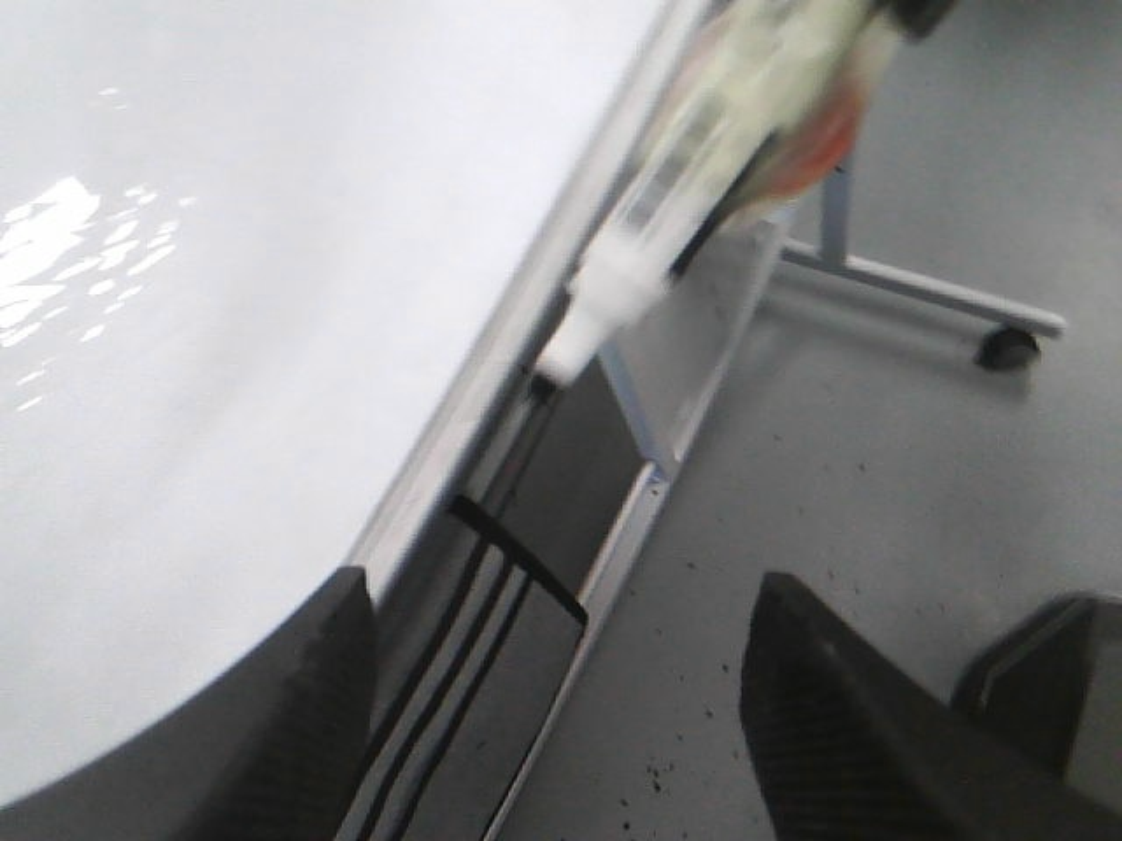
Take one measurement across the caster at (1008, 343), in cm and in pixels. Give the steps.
True size ≈ 5.7 cm
Edges: (1008, 328), (1008, 372)
Size in the image = 372 − 328 = 44 px
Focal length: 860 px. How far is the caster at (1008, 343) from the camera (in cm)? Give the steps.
Depth = focal length × true size ÷ size in the image = 860 × 5.7 ÷ 44 = 111.4 cm
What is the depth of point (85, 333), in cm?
26.5
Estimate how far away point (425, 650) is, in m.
0.446
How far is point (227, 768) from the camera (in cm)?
6.9
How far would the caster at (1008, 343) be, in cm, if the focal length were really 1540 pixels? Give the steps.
Depth = focal length × true size ÷ size in the image = 1540 × 5.7 ÷ 44 = 199.5 cm
